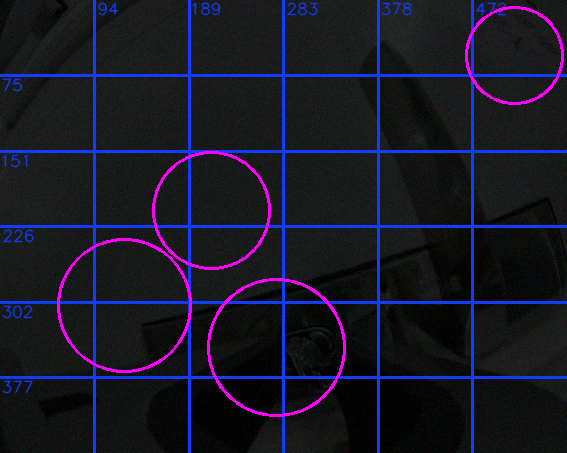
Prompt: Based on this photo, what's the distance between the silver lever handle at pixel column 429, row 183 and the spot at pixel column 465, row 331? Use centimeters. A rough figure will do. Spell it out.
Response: five centimetres

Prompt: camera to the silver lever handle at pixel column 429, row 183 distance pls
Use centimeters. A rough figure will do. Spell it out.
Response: seven centimetres

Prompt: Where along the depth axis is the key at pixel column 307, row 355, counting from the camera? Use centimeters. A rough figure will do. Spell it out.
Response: twelve centimetres

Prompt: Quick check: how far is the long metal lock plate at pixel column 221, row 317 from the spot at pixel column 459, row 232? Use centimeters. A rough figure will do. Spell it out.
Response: fourteen centimetres

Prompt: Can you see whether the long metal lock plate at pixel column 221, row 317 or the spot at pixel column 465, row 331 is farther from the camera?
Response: the long metal lock plate at pixel column 221, row 317

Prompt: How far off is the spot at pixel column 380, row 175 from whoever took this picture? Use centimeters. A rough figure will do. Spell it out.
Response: thirteen centimetres

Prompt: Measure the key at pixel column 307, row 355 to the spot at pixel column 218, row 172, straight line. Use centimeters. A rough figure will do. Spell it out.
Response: fourteen centimetres

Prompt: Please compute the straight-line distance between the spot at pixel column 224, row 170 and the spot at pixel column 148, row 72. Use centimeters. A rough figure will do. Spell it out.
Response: twenty centimetres

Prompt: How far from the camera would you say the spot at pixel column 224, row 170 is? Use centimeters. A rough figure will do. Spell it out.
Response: sixteen centimetres

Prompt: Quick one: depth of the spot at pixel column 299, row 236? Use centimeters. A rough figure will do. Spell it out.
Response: fourteen centimetres

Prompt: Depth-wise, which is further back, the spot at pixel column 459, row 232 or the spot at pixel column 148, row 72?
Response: the spot at pixel column 148, row 72

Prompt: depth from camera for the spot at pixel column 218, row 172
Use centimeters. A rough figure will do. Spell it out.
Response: sixteen centimetres

